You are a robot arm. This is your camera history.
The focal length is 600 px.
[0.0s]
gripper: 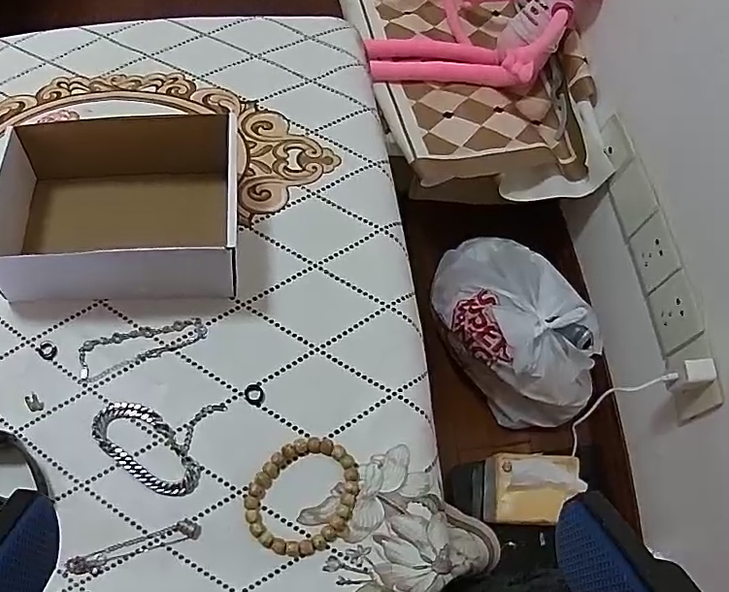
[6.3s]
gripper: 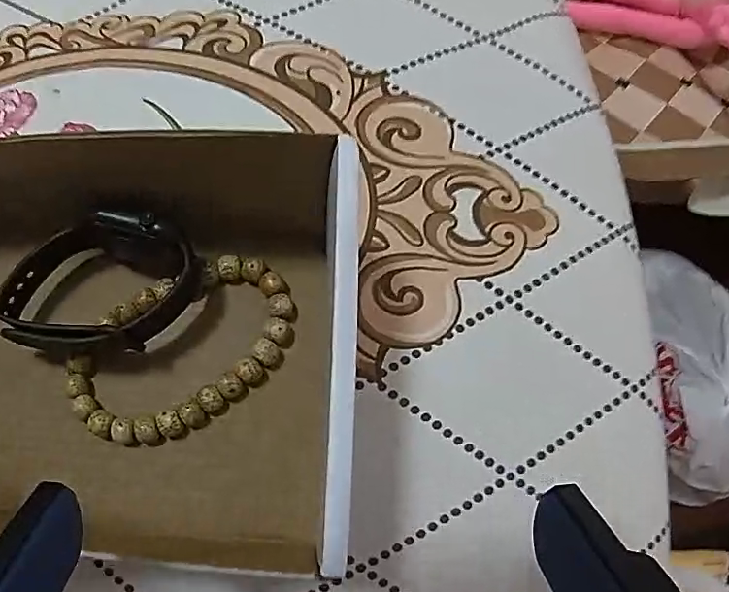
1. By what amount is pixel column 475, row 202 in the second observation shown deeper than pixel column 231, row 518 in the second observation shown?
about 5.0 cm
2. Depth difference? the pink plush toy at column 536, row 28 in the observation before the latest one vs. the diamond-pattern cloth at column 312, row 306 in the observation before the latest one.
about 38.5 cm
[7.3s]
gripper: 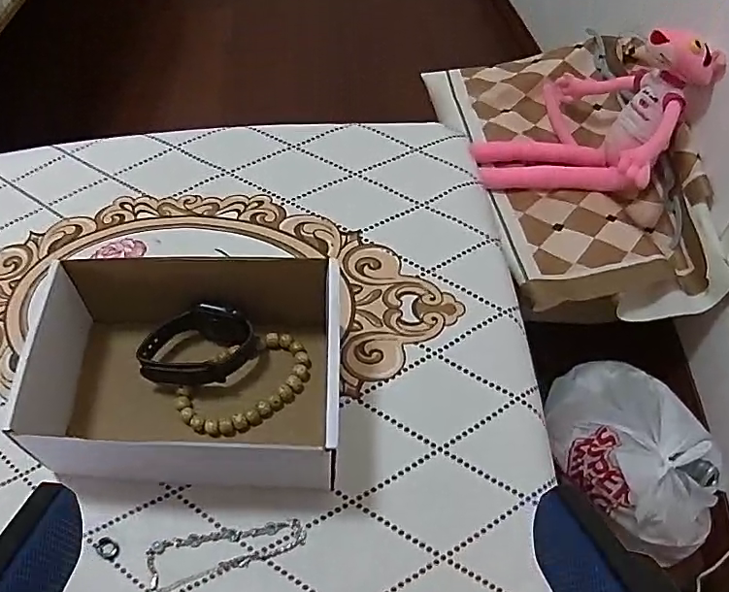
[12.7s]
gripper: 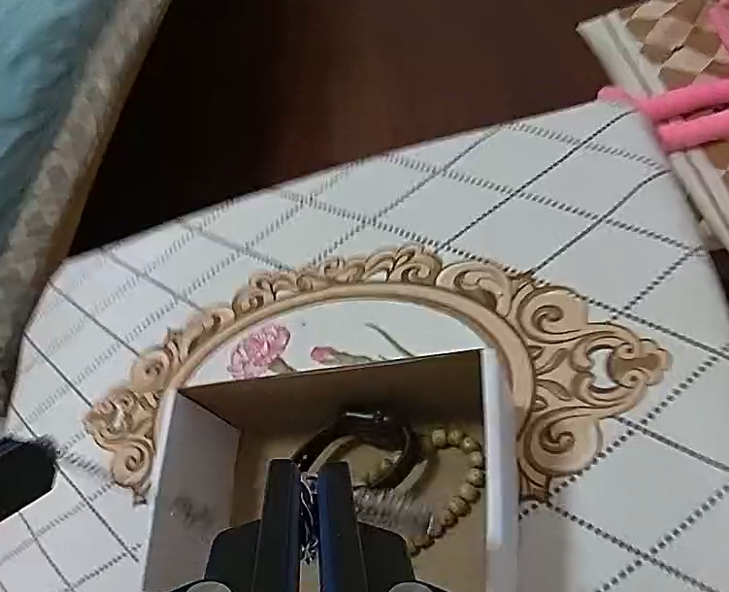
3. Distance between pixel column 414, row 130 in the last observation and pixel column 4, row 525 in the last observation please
about 97.3 cm
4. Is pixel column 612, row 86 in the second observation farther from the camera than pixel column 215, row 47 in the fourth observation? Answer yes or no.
no
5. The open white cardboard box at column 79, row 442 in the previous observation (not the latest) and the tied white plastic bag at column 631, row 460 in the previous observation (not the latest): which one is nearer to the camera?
the open white cardboard box
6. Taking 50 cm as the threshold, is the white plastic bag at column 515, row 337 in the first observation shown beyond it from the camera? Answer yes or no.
yes
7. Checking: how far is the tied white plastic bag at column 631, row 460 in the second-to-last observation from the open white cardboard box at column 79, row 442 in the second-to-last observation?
about 57.7 cm
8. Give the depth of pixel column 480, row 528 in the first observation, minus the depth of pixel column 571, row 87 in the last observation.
-53.6 cm
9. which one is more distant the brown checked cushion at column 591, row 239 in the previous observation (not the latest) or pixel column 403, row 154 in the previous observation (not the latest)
the brown checked cushion at column 591, row 239 in the previous observation (not the latest)
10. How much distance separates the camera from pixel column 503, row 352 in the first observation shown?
about 75.1 cm
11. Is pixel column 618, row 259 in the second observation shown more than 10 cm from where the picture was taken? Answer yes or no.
yes
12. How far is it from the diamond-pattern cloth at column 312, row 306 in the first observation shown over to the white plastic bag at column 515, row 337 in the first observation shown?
about 39.7 cm
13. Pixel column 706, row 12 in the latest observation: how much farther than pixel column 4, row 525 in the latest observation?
about 24.8 cm
